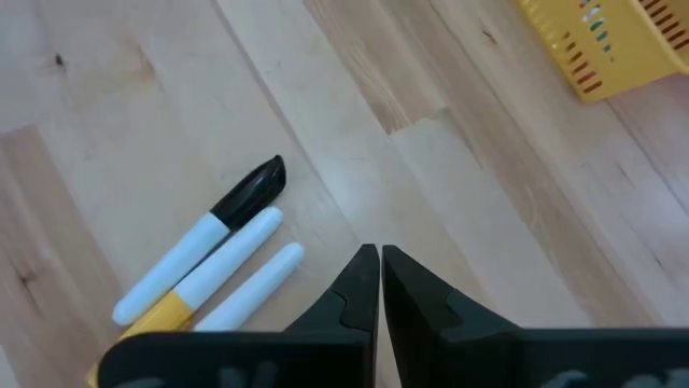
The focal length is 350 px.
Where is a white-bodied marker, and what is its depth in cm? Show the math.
Pixel: (233, 312)
Edge pixels: (243, 284), (261, 303)
Apparent size = √((261 − 243)² + (303 − 284)²) = 26 px
Actual size ≈ 1.0 cm
Distance = focal length × actual size / apparent size = 350 × 1.0 / 26 = 13.5 cm
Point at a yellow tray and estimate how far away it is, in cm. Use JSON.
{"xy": [616, 41], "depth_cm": 18.9}
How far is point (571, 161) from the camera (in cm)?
21.1
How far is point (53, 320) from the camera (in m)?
0.128
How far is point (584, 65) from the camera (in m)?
0.213
